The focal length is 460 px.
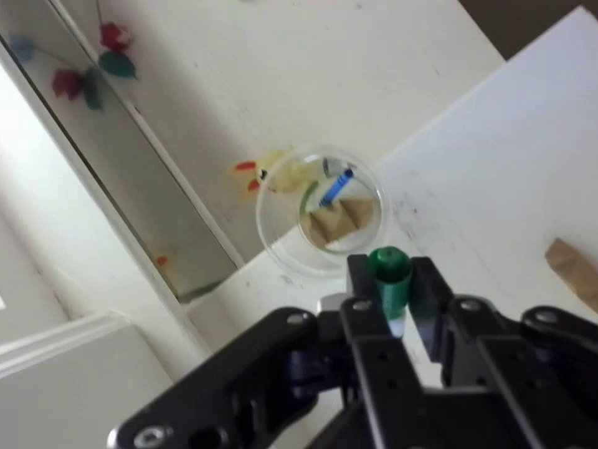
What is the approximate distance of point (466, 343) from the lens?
0.109 meters

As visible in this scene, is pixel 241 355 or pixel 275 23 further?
pixel 275 23

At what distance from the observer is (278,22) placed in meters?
0.640

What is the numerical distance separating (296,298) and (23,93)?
0.303 meters

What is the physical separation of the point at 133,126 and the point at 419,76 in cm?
42.3

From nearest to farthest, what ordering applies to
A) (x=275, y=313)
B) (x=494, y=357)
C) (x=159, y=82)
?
(x=494, y=357) → (x=275, y=313) → (x=159, y=82)

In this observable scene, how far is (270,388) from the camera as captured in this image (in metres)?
0.103

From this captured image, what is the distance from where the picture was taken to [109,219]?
394 mm

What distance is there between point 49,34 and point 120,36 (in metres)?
0.127

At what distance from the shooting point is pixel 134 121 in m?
0.697

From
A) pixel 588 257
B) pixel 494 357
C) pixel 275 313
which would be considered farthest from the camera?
pixel 588 257

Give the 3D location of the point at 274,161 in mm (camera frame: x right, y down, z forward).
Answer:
(-33, -85, 620)

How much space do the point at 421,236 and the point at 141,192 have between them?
46.0cm

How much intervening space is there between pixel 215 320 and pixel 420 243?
0.210 metres

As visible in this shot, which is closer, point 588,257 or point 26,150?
point 588,257

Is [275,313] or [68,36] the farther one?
[68,36]

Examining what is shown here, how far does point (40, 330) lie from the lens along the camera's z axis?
1.221 ft

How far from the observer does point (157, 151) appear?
2.269ft

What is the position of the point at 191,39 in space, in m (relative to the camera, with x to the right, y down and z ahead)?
(-0.156, -0.269, 0.670)

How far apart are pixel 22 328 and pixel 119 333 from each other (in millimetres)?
74

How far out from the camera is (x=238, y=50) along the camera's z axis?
2.150 ft

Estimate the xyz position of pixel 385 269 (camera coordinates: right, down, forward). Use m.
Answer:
(0.031, 0.016, 0.162)

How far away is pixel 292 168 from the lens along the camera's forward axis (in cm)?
59.8
